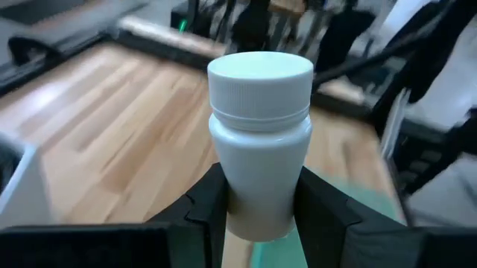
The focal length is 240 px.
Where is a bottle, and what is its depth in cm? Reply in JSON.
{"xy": [261, 81], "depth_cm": 6.7}
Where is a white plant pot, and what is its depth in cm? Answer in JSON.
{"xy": [25, 204], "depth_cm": 19.4}
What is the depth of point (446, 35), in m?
0.468
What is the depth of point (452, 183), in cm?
205.5
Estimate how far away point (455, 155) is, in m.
0.623
